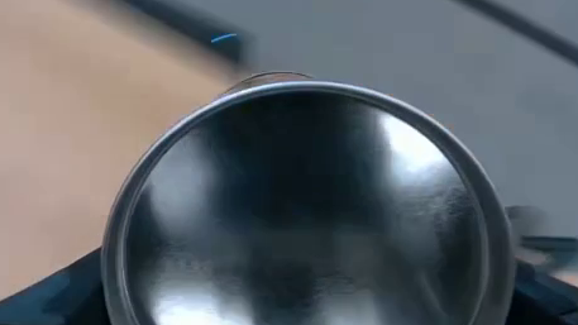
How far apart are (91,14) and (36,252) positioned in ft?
0.504

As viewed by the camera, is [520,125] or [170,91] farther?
[520,125]

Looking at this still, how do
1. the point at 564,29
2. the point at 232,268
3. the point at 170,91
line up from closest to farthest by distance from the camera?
the point at 232,268, the point at 170,91, the point at 564,29

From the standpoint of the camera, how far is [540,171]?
135.6 centimetres

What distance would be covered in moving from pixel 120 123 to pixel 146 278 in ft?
0.640

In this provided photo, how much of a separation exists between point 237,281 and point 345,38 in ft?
4.510

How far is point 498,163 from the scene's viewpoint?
1.336m

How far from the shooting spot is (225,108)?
7.7cm

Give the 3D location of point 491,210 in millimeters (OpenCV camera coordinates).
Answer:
(35, 8, 76)

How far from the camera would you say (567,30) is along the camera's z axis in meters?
1.507

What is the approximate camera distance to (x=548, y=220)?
1.319 m

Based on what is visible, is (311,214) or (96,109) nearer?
(311,214)

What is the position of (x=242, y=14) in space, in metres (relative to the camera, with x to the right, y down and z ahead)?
(-0.155, -0.483, 1.334)

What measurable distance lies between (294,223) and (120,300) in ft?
0.111

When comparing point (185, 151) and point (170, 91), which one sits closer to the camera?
point (185, 151)

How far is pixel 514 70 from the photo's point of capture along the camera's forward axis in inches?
56.40

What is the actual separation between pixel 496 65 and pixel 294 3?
0.702 metres

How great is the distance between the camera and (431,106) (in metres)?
1.351

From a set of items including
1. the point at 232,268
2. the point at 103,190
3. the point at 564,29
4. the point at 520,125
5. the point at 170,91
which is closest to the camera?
the point at 232,268

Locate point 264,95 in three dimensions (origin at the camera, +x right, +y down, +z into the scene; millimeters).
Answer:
(-5, -13, 77)

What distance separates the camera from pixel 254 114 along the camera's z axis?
77 millimetres

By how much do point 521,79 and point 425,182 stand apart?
5.135ft

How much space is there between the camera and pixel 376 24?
139.9 cm
